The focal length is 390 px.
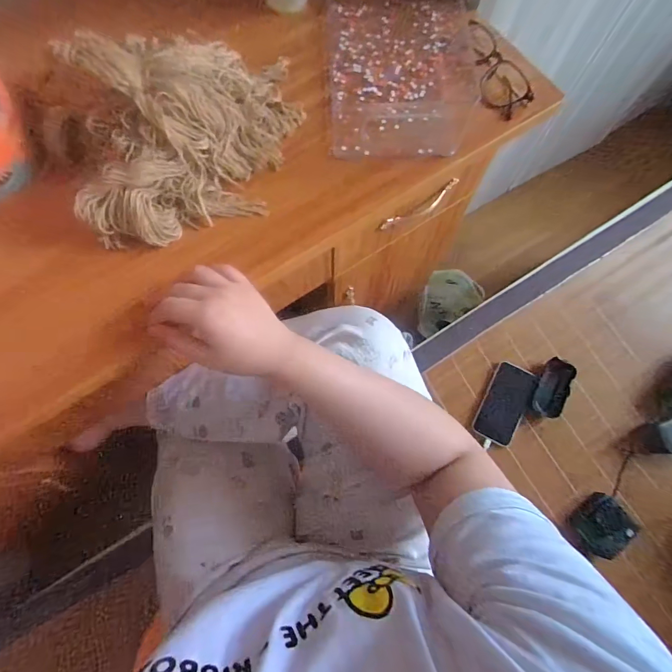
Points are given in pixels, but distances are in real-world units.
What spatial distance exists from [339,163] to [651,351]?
531 mm

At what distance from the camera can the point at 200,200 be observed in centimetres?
42.3

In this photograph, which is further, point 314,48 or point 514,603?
point 314,48

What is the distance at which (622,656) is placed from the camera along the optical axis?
206 millimetres

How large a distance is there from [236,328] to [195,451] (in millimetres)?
278

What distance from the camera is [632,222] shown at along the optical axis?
796mm

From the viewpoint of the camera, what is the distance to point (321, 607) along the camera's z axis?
12.74 inches

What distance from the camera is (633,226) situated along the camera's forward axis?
79.1 cm

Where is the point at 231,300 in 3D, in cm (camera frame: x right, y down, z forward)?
(-9.5, -3.2, 35.5)

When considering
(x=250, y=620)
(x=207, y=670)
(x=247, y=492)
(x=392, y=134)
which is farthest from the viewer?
(x=247, y=492)

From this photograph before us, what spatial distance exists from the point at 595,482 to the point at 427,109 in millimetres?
647

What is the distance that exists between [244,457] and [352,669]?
1.106 ft

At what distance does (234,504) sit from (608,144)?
1.35 m

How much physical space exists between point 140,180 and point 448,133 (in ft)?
1.13

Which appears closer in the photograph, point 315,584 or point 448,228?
point 315,584

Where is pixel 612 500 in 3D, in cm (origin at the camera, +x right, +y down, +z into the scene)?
(42.8, 25.4, 60.4)

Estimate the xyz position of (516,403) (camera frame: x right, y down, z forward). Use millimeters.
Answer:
(316, 119, 684)

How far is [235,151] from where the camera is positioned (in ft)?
1.41

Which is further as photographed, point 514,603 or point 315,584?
point 315,584

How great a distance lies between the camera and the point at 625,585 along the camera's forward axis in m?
0.64

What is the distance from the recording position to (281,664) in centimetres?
28.2

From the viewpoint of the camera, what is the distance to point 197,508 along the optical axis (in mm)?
532

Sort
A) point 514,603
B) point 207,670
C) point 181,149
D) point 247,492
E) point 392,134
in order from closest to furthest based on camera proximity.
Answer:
point 514,603 < point 207,670 < point 181,149 < point 392,134 < point 247,492
